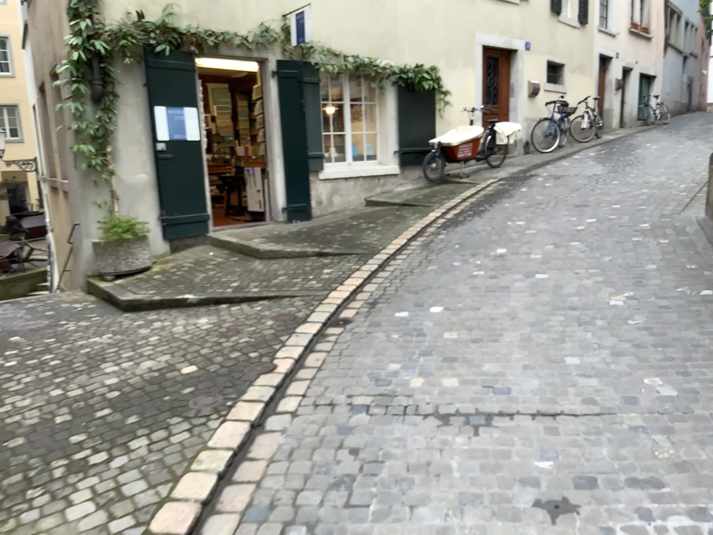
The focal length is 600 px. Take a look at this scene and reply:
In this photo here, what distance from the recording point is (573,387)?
10.5ft

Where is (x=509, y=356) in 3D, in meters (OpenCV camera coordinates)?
(0.97, 0.54, 3.65)

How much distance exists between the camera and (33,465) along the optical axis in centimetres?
283

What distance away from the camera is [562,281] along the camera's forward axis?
193 inches

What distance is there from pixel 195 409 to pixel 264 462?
67 cm

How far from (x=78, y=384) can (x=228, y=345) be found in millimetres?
966

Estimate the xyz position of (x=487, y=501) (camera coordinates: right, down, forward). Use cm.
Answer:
(54, 91, 234)

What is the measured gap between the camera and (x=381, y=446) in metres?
2.81

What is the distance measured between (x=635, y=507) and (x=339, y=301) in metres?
3.03

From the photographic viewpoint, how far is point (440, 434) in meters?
2.86

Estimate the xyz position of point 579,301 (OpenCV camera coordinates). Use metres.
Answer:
(1.70, 0.25, 4.44)

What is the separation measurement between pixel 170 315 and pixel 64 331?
2.75 ft

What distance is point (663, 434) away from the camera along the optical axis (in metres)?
2.69

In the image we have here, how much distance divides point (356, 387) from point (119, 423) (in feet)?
4.23

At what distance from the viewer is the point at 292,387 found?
3.50 meters

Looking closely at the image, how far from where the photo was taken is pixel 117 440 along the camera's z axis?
2992 mm

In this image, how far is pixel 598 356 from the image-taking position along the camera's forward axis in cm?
352

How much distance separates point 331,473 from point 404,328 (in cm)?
178
